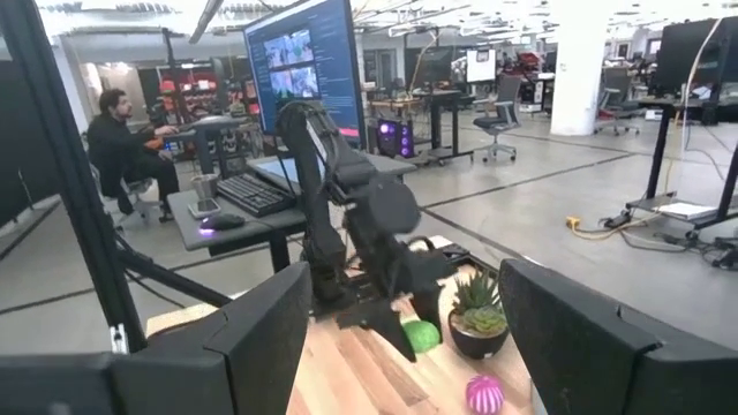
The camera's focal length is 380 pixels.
* **required vertical TCP shift to the green fruit at (421,332), wrist frame (cm):** down: 26.6
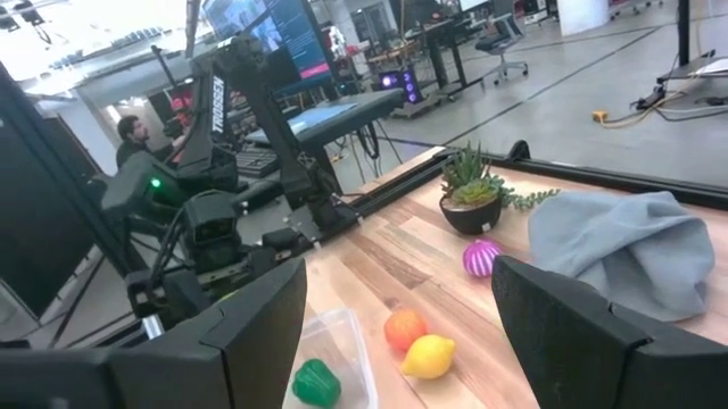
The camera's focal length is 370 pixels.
* **required vertical TCP shift to the peach-coloured round toy fruit, wrist frame (cm):** down: 23.3
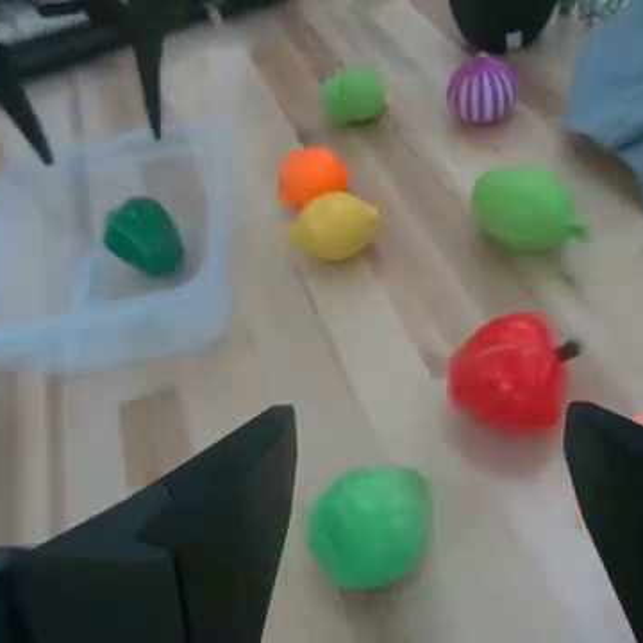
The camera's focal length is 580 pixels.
* **required vertical TCP shift to the bright green toy veg at (368,520), wrist frame (cm):** down: 10.6
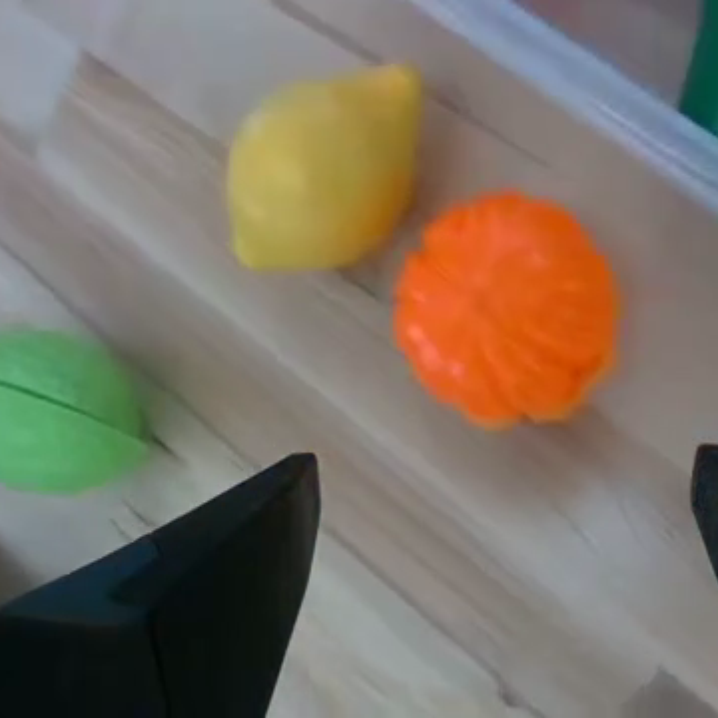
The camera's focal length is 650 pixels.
* **required vertical TCP shift to the yellow lemon, wrist frame (cm):** up: 4.4
